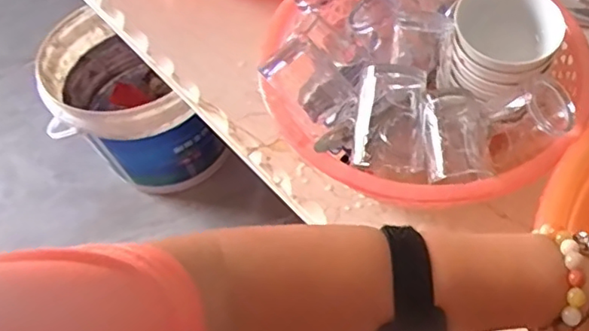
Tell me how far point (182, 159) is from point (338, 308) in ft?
2.48

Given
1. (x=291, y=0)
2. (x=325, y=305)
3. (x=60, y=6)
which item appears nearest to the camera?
(x=325, y=305)

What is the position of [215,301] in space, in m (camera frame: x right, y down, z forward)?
(-0.032, 0.060, 0.281)

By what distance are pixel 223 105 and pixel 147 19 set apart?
0.17 meters

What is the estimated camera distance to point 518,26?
1.533ft

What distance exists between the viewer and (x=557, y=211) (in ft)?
1.26

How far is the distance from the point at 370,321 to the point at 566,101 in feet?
0.83

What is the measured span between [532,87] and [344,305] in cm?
23.8

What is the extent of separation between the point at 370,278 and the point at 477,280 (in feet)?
0.19

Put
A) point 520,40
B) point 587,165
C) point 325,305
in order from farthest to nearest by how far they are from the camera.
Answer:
point 520,40 > point 587,165 > point 325,305

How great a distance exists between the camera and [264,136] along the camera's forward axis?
0.59m

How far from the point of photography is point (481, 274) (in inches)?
11.75

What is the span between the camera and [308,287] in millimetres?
292

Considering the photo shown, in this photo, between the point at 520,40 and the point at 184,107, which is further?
the point at 184,107

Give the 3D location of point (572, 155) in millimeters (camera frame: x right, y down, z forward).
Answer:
(204, -6, 394)

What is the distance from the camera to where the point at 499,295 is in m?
0.30

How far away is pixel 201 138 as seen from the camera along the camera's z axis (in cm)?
100.1

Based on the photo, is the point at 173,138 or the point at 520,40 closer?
the point at 520,40

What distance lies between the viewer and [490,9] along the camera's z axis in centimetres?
46.9

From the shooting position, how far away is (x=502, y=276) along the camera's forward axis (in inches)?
11.73

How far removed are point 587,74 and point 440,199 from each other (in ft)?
0.62

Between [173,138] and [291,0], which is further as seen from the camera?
[173,138]

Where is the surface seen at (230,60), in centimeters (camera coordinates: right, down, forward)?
(-6.5, -11.6, 65.0)
